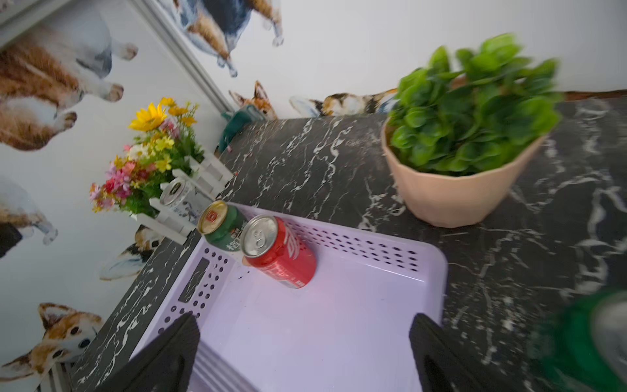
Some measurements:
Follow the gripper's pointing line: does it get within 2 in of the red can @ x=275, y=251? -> no
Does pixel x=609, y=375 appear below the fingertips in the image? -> yes
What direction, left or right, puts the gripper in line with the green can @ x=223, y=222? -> left
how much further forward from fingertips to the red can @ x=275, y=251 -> 14.3 cm
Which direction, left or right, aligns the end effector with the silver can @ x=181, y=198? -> left
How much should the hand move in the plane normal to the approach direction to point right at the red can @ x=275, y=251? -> 3.6 cm to the left, 7.9 cm down
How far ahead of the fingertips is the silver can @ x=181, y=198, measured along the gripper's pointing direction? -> 26.7 cm
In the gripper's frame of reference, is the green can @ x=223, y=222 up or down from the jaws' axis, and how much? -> 8.4 cm down
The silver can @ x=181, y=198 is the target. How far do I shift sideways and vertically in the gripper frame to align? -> 20.9 cm to the left, 7.6 cm down
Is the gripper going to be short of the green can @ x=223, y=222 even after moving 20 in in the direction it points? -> no
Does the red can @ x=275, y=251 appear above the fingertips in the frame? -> yes
